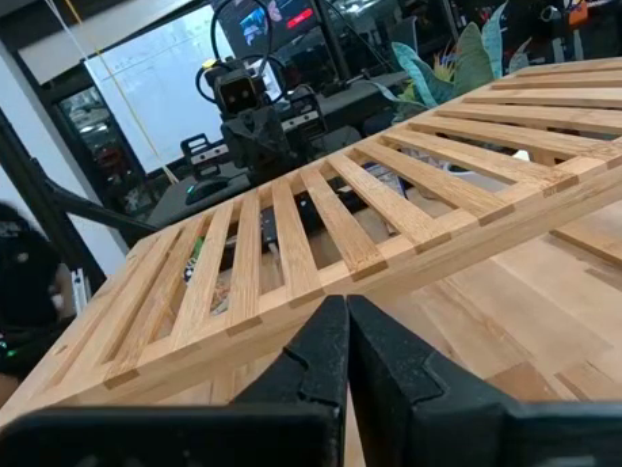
Say the depth of pixel (x=416, y=315). Give it in millimeters.
=> 427
Give the depth of pixel (x=343, y=116) relative to the camera. Give it in millimeters.
=> 1213
Based on this photo, what's the distance between pixel (x=416, y=315) and pixel (x=161, y=211), in millimeters?
=> 1016
Is pixel (x=159, y=417) nearer to the camera than pixel (x=161, y=211), or the other way round?
=> pixel (x=159, y=417)
